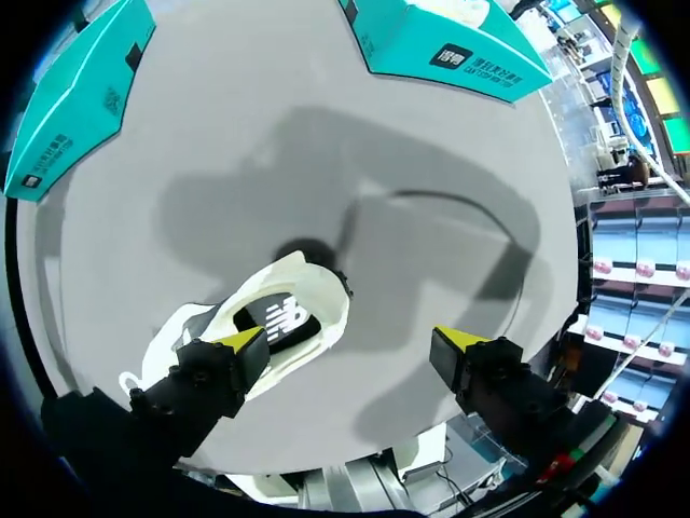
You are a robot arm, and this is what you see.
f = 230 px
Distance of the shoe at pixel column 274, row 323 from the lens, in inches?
The shoe at pixel column 274, row 323 lies at roughly 8.1 inches from the camera.

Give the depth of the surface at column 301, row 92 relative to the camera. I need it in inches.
By my estimate, the surface at column 301, row 92 is 9.6 inches from the camera.

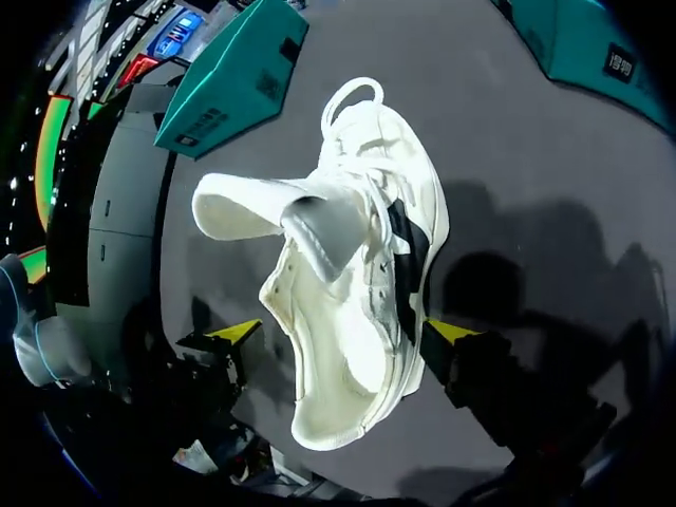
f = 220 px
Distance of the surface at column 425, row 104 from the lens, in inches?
The surface at column 425, row 104 lies at roughly 7.8 inches from the camera.

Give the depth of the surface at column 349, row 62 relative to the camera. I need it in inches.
By my estimate, the surface at column 349, row 62 is 10.1 inches from the camera.

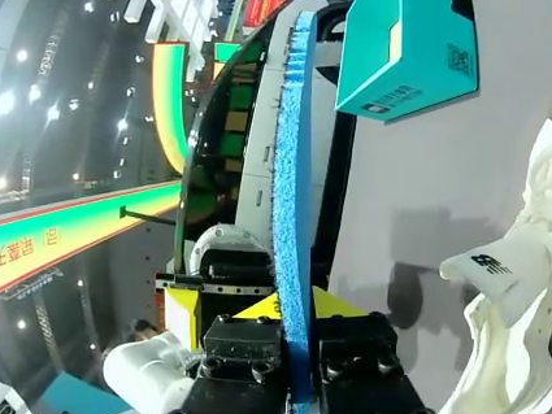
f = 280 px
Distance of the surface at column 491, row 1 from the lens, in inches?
The surface at column 491, row 1 lies at roughly 8.8 inches from the camera.

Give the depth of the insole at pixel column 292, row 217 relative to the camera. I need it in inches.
By my estimate, the insole at pixel column 292, row 217 is 2.9 inches from the camera.

